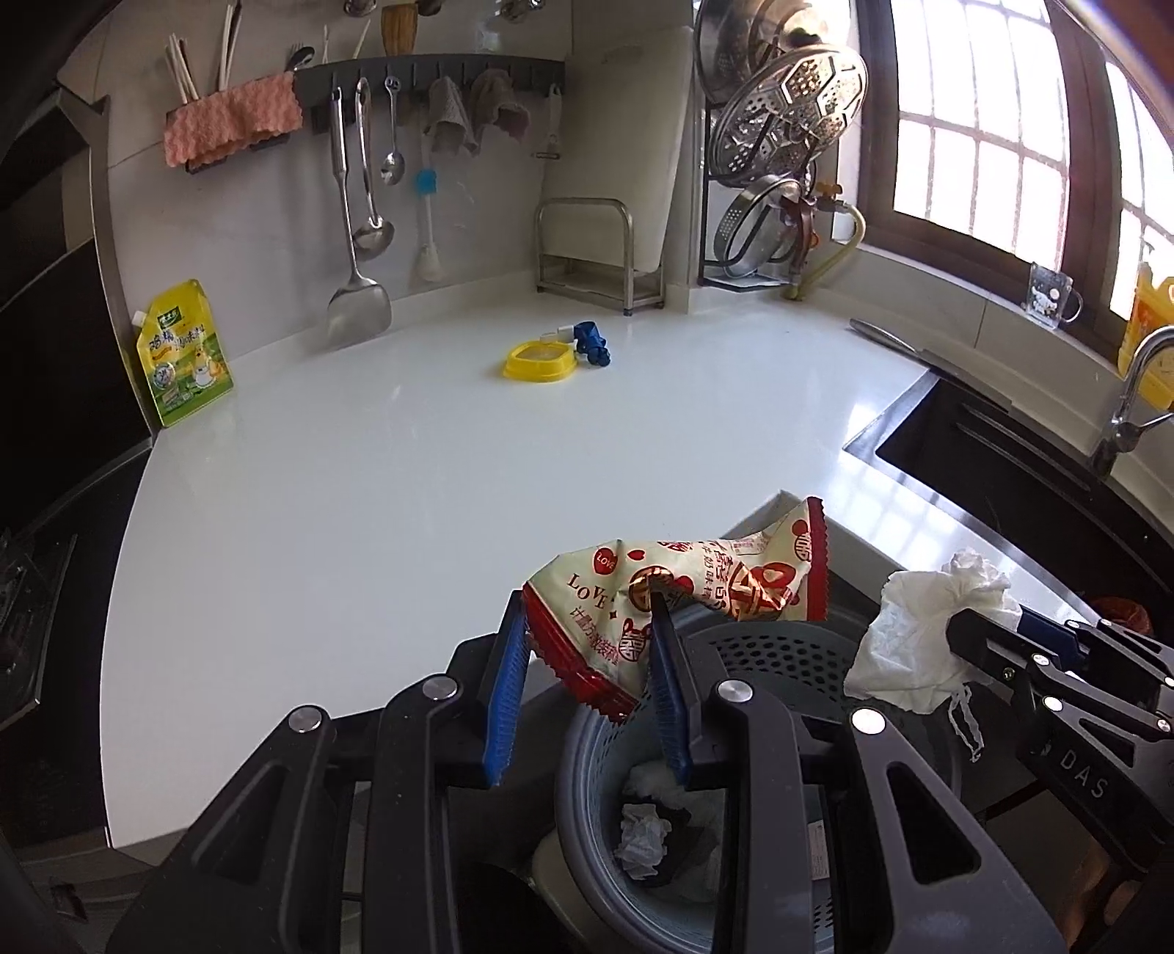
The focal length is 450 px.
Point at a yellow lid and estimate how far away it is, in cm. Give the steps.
Location: (536, 359)
Edge pixels: (505, 361), (577, 361)
Apparent size = 577 - 505 = 72 px
Physical size ≈ 7.2 cm
Depth = focal length · physical size / apparent size = 450 · 7.2 / 72 = 45.0 cm
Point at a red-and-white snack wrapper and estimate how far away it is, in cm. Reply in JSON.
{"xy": [588, 604], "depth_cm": 10.2}
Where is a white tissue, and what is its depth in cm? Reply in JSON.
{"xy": [907, 664], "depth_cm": 12.7}
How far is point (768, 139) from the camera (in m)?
0.425
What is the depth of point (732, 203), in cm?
50.1
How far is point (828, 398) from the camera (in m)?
0.416
